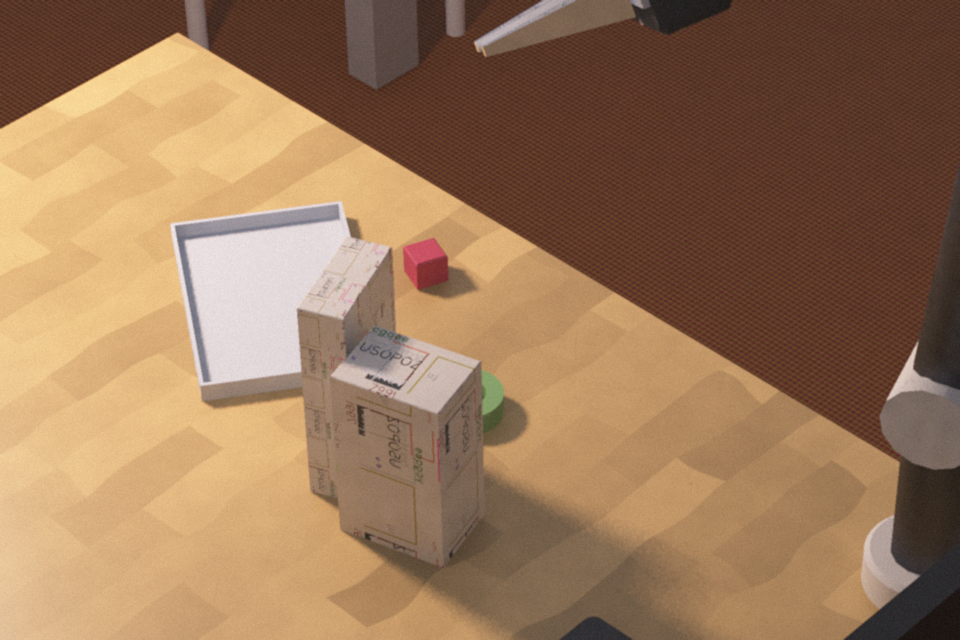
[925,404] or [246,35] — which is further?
[246,35]

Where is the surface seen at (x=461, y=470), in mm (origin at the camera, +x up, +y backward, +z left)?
(-110, -2116, 14)

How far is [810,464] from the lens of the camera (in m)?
2.223

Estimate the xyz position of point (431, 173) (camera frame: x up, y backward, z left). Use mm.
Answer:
(204, -4009, 67)

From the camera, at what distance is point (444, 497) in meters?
2.102

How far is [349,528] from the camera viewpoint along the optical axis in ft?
7.118

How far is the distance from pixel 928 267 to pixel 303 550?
1.840 metres

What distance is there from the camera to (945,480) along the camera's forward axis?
6.624 feet

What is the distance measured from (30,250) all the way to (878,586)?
2.619 feet

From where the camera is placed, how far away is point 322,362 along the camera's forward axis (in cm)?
211.6

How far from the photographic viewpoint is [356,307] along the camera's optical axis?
2.100 m

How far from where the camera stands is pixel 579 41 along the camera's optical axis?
13.940 feet

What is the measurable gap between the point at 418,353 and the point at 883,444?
1578mm

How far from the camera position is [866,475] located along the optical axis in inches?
87.10

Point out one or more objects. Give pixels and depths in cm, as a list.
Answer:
- block [425, 263]: 237.6 cm
- tray [252, 292]: 238.9 cm

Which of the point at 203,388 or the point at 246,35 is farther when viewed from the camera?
the point at 246,35

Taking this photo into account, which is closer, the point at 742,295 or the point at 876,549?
the point at 876,549

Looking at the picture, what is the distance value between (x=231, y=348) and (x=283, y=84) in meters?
1.880
